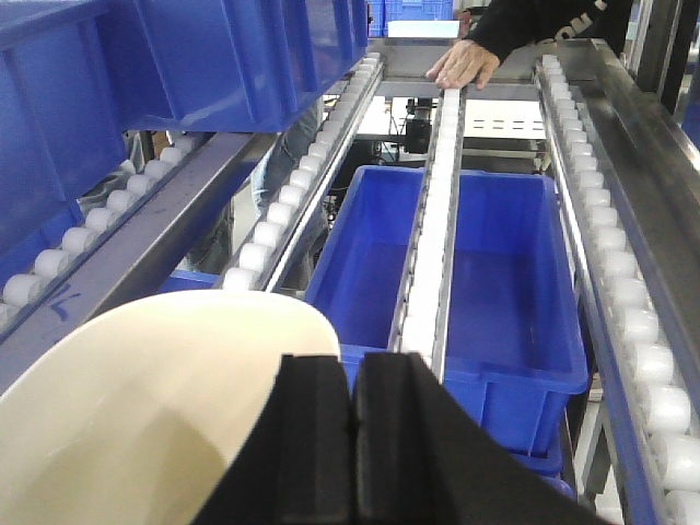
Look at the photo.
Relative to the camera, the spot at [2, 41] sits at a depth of 0.423 metres.
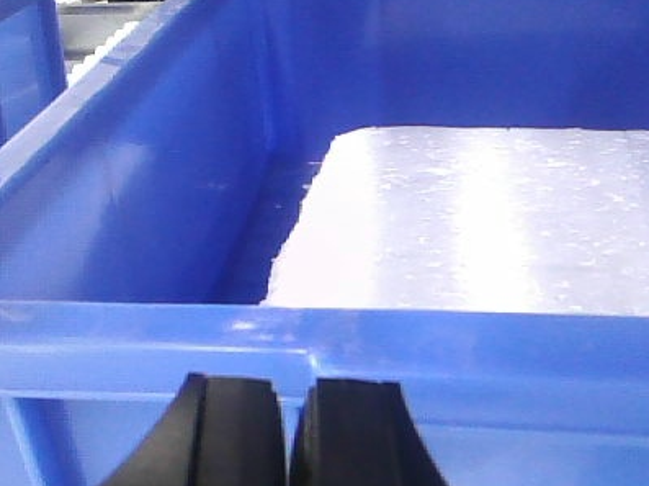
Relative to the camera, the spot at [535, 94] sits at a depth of 0.598 metres.
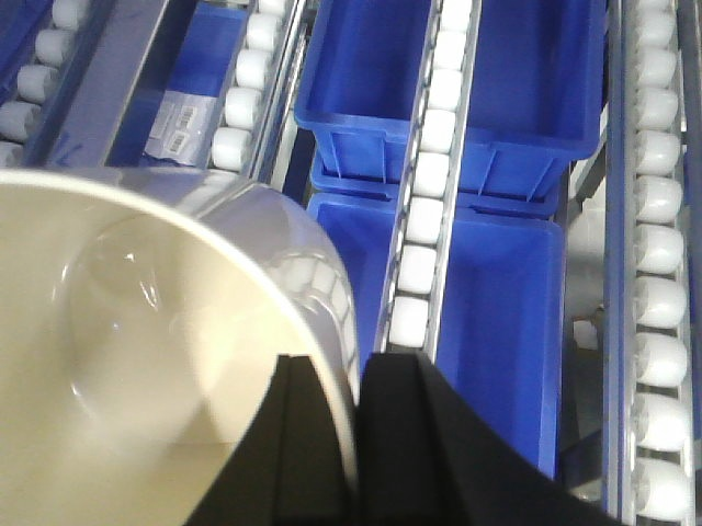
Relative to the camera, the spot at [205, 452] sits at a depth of 0.169 metres.
